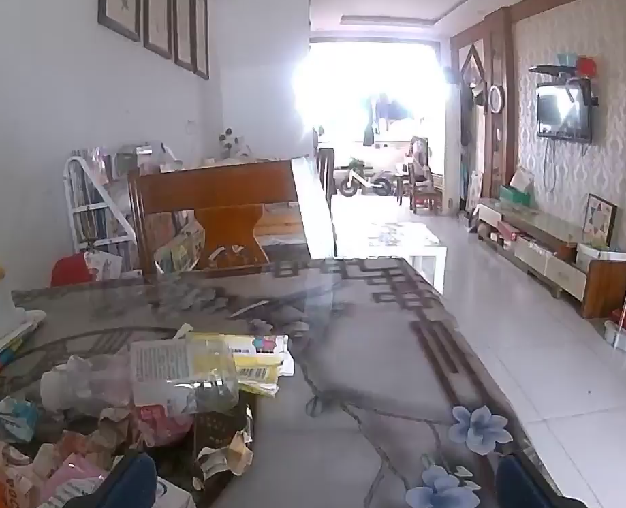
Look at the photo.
the spot at pixel (84, 53) z-depth (mm): 1190
distance camera to the spot at pixel (563, 141) (mm): 2858
distance from camera to the spot at pixel (17, 353) (mm): 496
the spot at pixel (612, 436)-the spot at pixel (385, 329) closer to camera: spot at pixel (385, 329)
